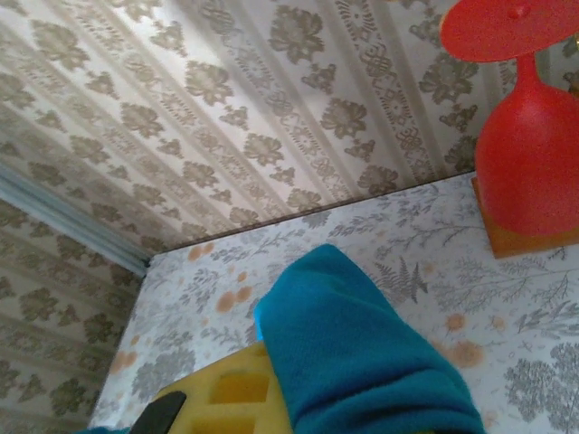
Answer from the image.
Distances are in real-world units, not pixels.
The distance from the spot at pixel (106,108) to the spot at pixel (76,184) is 24.2 cm.
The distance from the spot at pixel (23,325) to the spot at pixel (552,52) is 94.1 cm.
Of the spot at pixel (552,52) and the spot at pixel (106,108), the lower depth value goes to the spot at pixel (552,52).
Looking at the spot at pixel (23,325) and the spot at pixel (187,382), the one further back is the spot at pixel (23,325).
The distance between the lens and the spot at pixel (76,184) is 69.9 cm.
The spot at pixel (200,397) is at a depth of 6.2 cm.
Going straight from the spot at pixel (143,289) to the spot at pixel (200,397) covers 82.6 cm.
